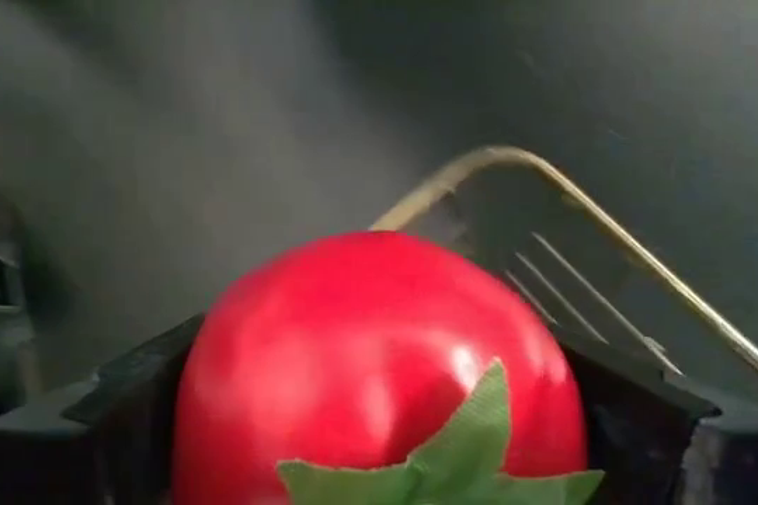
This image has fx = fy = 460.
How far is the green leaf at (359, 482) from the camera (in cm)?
6.0
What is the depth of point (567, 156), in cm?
25.7
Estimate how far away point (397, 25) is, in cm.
30.1
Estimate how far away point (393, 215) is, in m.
0.28
